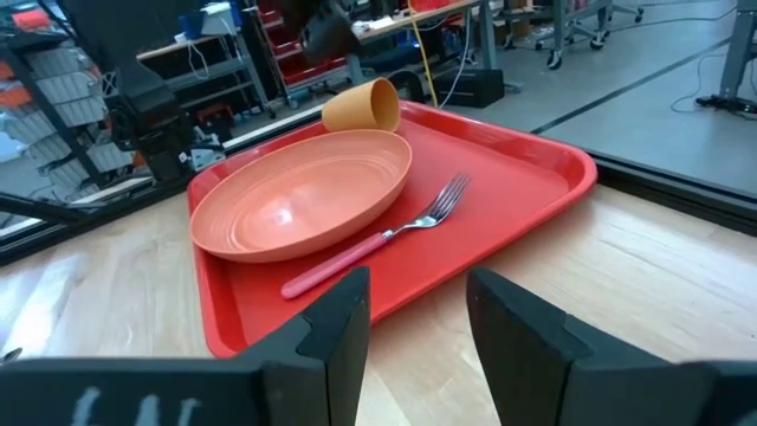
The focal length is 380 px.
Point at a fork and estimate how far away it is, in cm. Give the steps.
Pixel: (434, 213)
Edge pixels: (293, 297), (465, 188)
Size in pixels = √((465 - 293)² + (297 - 188)²) = 204 px
True size ≈ 18.6 cm
Distance = focal length · true size / size in pixels = 380 · 18.6 / 204 = 34.6 cm
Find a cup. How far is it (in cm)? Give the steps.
Pixel: (363, 108)
Edge pixels: (360, 85), (360, 128)
Size in pixels = 128 - 85 = 43 px
True size ≈ 5.8 cm
Distance = focal length · true size / size in pixels = 380 · 5.8 / 43 = 51.3 cm
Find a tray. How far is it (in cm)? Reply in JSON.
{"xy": [532, 173], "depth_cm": 37.5}
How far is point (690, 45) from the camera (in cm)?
293.3
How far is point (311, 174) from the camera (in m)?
0.493
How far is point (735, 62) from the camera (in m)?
2.017
